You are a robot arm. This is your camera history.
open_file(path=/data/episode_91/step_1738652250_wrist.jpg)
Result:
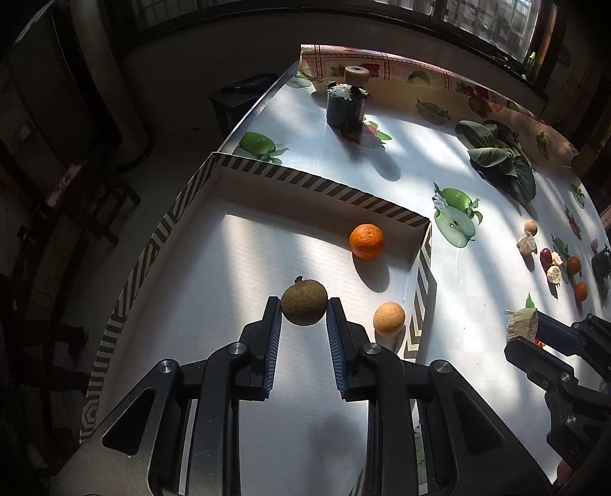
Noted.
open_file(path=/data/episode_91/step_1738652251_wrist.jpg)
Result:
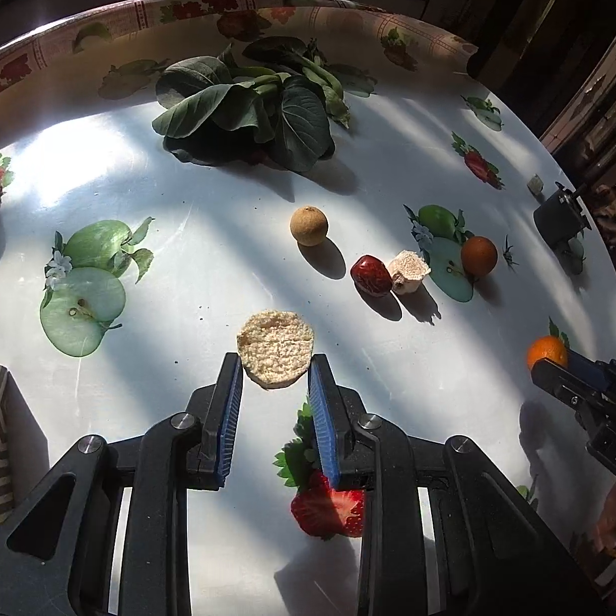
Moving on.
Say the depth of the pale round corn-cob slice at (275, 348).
11.3 centimeters from the camera.
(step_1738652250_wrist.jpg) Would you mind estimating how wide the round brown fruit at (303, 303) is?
It measures about 2.3 centimeters.
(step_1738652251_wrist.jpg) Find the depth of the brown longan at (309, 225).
Looks like 18.1 centimeters.
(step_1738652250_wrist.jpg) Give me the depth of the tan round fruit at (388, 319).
Looks like 16.3 centimeters.
